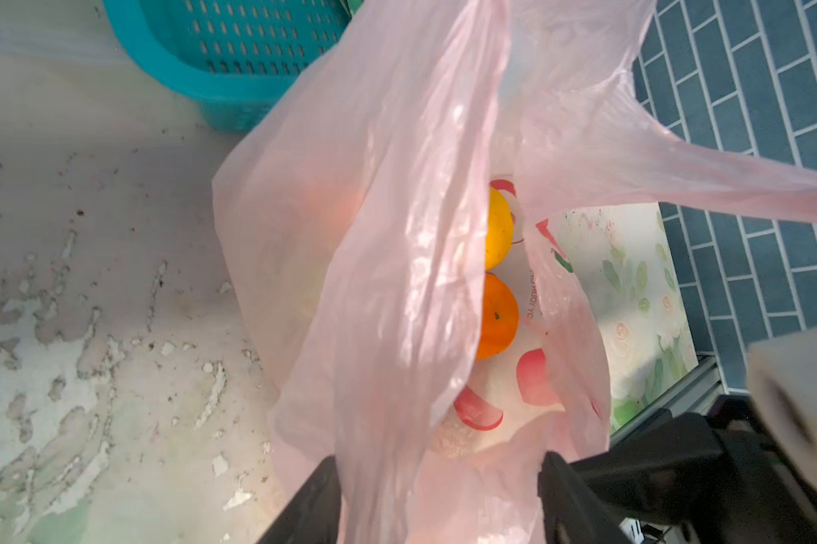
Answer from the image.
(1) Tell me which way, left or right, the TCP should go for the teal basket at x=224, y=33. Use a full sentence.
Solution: Measured against the claw, the teal basket at x=224, y=33 lies left.
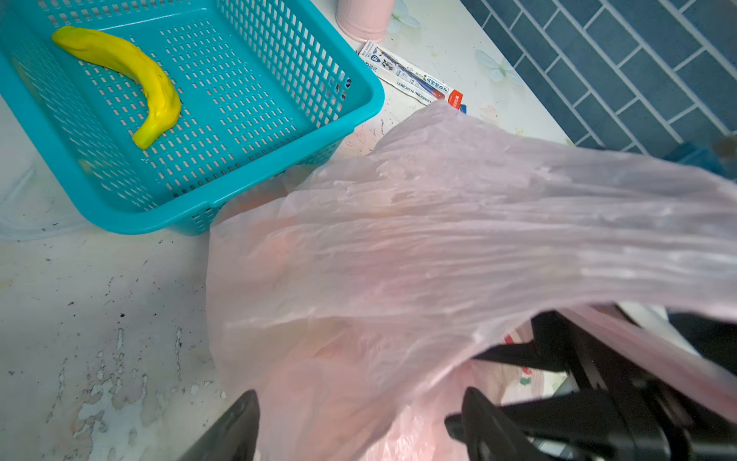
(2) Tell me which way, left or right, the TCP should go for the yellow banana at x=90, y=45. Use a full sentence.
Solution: Measured against the claw, the yellow banana at x=90, y=45 lies left.
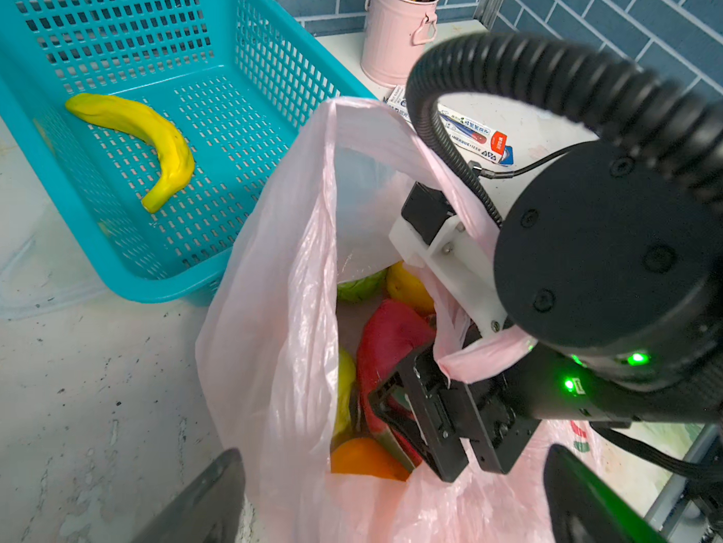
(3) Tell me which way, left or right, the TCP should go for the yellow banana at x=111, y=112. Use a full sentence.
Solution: Measured against the claw, the yellow banana at x=111, y=112 lies left.
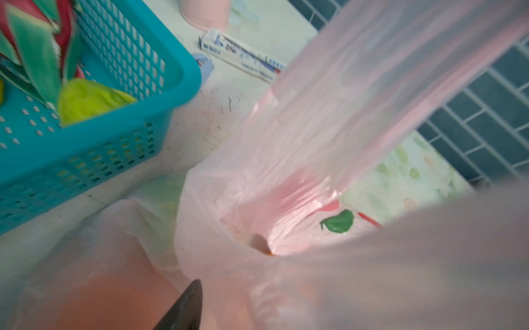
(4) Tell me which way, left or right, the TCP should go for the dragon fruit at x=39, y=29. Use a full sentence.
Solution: Measured against the claw, the dragon fruit at x=39, y=29 lies left.
